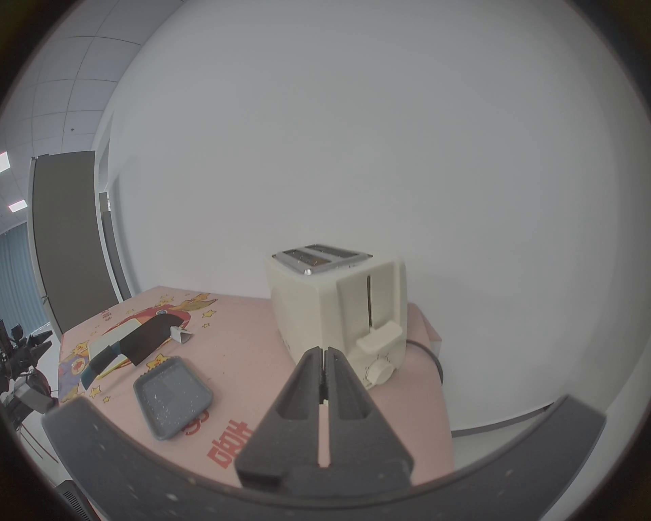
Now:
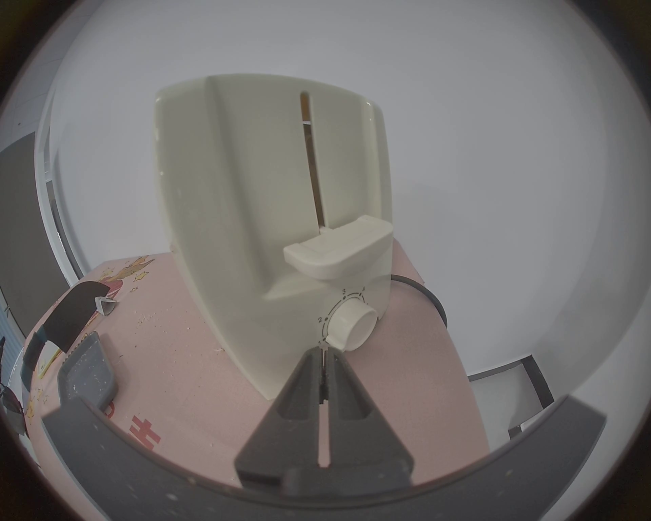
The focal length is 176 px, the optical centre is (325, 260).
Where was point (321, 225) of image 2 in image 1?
[371, 326]
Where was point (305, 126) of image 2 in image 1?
[367, 289]
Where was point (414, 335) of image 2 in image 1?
[416, 381]
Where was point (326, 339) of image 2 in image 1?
[366, 378]
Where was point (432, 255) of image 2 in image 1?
[447, 319]
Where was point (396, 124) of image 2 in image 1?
[420, 222]
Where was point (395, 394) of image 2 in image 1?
[399, 411]
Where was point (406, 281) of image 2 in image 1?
[418, 345]
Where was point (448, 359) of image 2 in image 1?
[435, 396]
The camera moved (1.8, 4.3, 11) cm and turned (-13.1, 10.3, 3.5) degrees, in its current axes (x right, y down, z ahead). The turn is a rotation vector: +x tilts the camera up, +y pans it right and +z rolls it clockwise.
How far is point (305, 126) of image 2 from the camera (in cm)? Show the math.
In image 1: (367, 289)
Lens distortion: too large to triangulate
Estimated depth ≈ 6.1 cm
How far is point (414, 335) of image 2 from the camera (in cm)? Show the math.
In image 1: (416, 381)
Lens distortion: too large to triangulate
Estimated depth ≈ 12.4 cm
